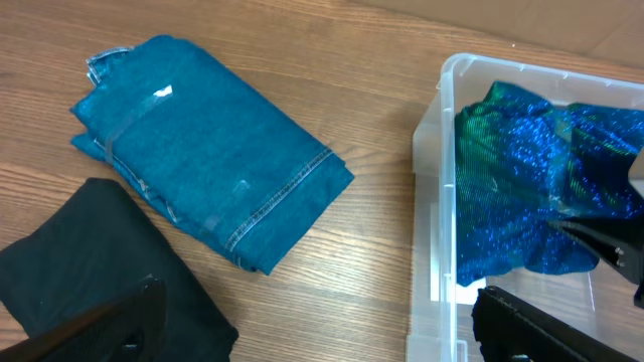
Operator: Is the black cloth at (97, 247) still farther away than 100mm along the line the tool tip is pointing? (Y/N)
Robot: Y
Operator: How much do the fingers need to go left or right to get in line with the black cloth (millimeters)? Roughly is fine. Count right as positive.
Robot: -230
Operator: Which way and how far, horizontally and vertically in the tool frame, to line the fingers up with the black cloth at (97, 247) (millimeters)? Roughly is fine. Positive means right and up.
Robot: -230, -133
